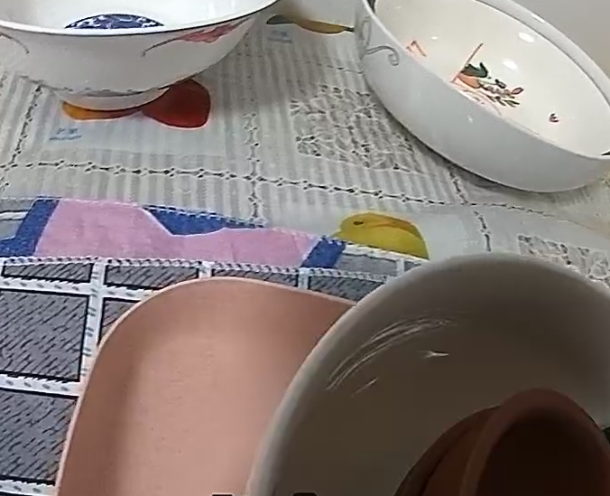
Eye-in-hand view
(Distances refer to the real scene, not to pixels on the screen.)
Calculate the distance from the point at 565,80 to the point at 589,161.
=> 13.0 cm
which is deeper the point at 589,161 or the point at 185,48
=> the point at 589,161
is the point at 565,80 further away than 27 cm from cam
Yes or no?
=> yes
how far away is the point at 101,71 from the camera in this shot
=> 22.7 cm
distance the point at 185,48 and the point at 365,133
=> 13.0 cm
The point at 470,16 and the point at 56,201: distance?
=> 32.0 cm
